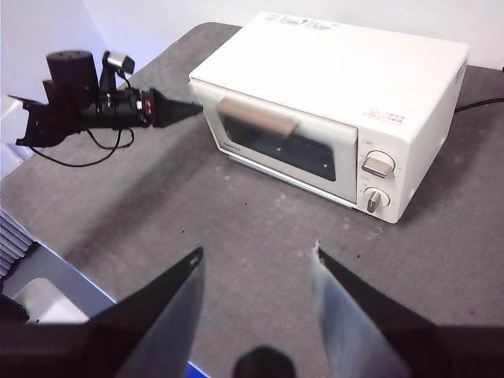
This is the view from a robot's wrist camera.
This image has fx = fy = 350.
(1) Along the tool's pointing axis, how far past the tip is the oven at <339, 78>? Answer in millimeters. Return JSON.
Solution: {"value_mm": 395}
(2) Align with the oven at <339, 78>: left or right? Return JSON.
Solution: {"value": "right"}
